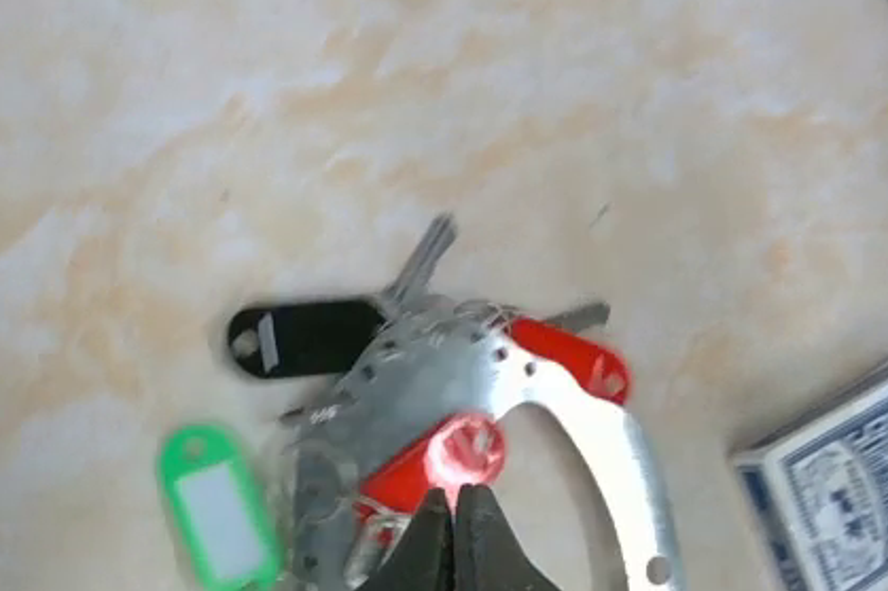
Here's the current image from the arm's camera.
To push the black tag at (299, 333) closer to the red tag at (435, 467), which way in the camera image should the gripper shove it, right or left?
Right.
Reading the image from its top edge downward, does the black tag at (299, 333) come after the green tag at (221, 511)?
No.
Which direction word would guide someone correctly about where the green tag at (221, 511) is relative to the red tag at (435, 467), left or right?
Left.
